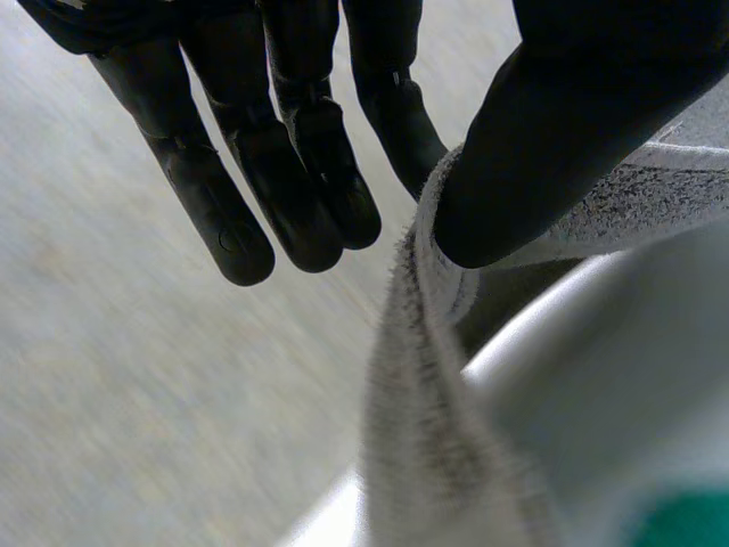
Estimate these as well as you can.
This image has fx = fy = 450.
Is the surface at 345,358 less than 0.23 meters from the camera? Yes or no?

No

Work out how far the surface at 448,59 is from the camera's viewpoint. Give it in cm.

70.7 centimeters

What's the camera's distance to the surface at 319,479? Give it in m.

0.528 meters

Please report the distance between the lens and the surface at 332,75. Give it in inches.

24.7 inches

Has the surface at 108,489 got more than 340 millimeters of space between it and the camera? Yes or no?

Yes

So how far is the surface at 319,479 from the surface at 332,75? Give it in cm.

53.3 centimeters

